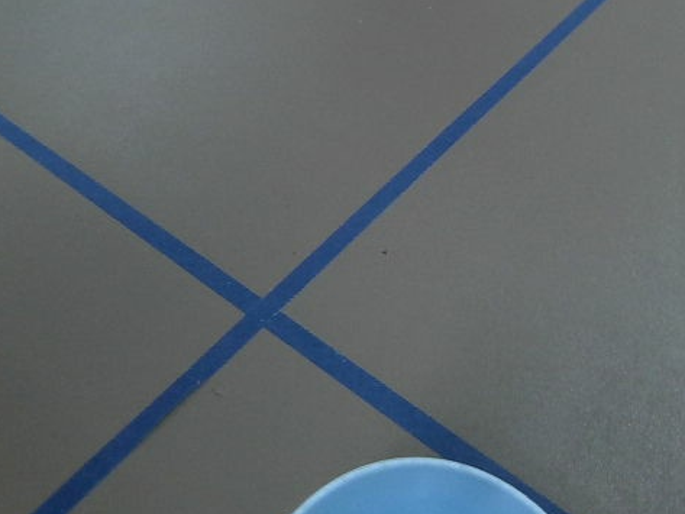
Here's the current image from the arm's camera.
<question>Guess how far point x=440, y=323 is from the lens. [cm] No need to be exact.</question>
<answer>27 centimeters</answer>
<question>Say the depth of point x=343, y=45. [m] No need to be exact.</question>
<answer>0.39 meters</answer>
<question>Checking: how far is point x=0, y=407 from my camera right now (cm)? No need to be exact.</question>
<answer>26 centimeters</answer>
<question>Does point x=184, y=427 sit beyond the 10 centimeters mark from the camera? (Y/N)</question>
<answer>Y</answer>
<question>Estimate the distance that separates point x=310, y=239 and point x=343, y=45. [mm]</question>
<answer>146 millimeters</answer>
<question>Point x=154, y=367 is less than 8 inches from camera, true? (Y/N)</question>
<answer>N</answer>
